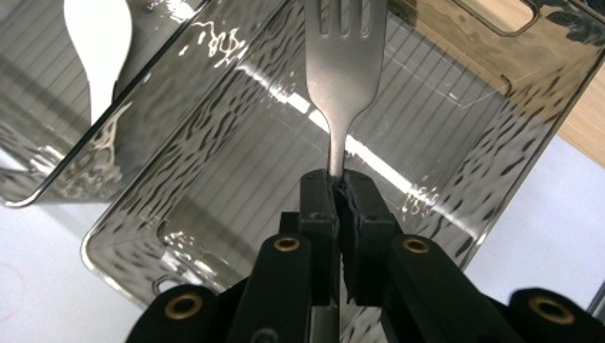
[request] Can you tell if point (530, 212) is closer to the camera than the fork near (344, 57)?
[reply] no
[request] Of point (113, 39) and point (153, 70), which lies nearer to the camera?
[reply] point (153, 70)
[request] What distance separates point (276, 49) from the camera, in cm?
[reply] 19.8 cm
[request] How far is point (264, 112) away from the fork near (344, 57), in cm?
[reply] 12.8 cm
